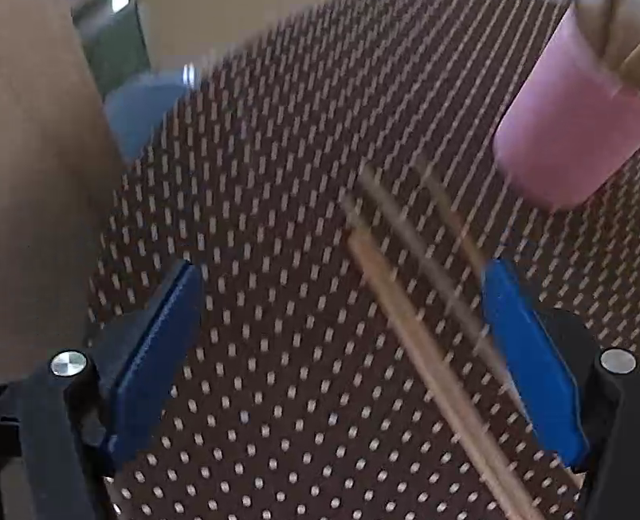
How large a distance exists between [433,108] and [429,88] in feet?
0.057

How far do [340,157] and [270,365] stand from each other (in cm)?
12.9

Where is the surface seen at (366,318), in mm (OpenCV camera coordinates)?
(23, 31, 252)

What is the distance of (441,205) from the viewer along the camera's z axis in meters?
0.282

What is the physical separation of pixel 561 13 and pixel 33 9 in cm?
41.4

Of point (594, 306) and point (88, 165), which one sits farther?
point (88, 165)

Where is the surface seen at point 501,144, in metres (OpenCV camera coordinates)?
(0.112, -0.068, 0.283)

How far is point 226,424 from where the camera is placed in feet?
0.739

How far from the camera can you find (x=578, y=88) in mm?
201

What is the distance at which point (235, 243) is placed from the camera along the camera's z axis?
261 mm

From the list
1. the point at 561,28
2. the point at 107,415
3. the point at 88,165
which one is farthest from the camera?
the point at 88,165

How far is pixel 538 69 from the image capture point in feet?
0.756

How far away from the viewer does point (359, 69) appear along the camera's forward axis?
1.028ft

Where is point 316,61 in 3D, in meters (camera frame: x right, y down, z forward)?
(-0.003, -0.133, 0.312)

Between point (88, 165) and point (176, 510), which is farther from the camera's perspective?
point (88, 165)

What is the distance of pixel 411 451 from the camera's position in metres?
0.225

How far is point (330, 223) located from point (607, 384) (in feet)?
0.689

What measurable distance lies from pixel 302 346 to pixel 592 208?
20.7 cm

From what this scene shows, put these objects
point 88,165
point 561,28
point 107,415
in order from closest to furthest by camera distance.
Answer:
point 107,415 → point 561,28 → point 88,165

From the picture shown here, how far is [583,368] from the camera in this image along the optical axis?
0.256ft

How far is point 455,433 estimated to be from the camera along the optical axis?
0.748 ft

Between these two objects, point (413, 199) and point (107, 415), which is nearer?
point (107, 415)

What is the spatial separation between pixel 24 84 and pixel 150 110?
65.1cm
